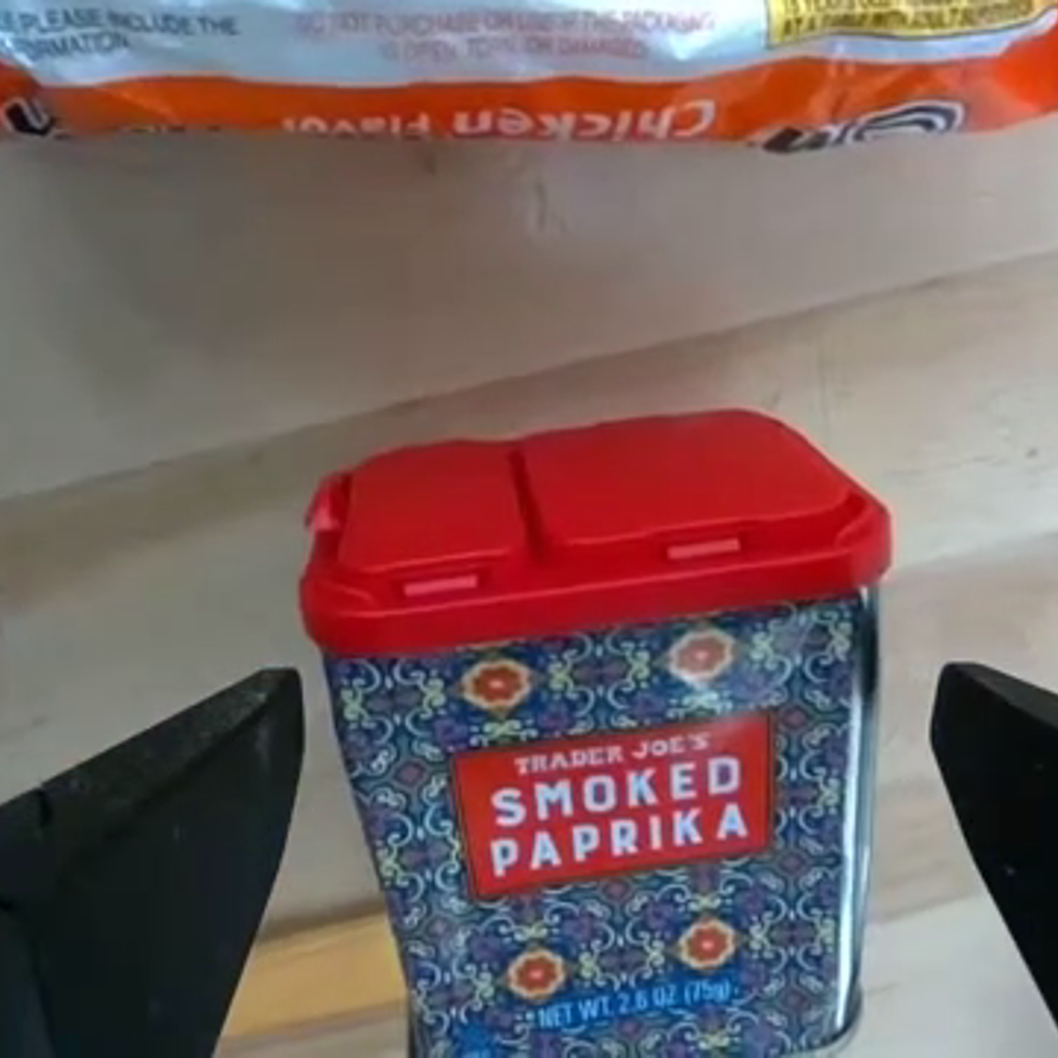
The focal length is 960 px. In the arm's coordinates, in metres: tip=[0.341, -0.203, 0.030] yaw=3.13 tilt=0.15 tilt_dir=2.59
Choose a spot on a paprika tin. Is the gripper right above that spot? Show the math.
Paprika tin: pixel (589, 733)
Going straight down, the gripper lands at: (622, 703)
Gap right in the picture ≈ -0.004 m
Gap up in the picture ≈ -0.003 m
Picture right, in the arm's axes = (cos(yaw), sin(yaw)) = (cos(3.13), sin(3.13)) = (-1.000, 0.012)
Picture up, in the arm's axes = (-sin(yaw), cos(yaw)) = (-0.012, -1.000)
Move = gap right * picture right + gap up * picture up = -0.004 * (-1.000, 0.012) + (-0.003) * (-0.012, -1.000) = (0.004, 0.003) m
New position = tip + move = (0.341, -0.203) + (0.004, 0.003) = (0.345, -0.200) m
Length of the move = sqrt(0.004^2 + 0.003^2) = 0.005 m
Lined up (within 0.02 m)? 0.005 < 0.02, so yes
